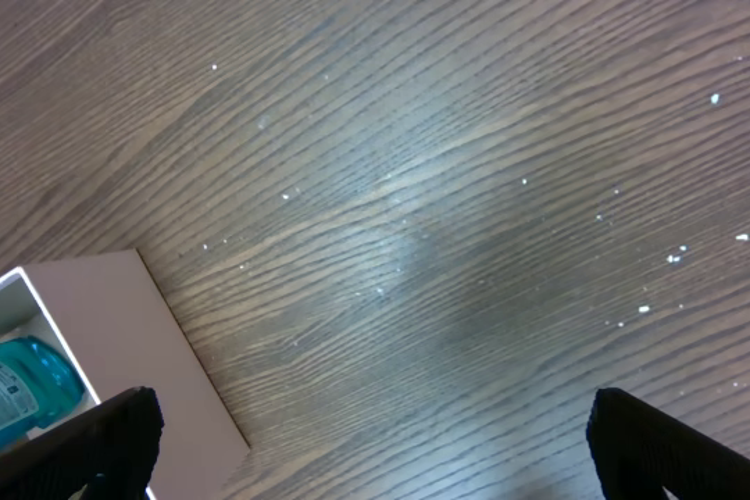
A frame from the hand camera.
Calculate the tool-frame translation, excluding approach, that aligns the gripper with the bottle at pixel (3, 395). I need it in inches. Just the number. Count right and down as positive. (-10.5, 6.3)
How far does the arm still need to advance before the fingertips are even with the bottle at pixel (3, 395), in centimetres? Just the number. 17.6
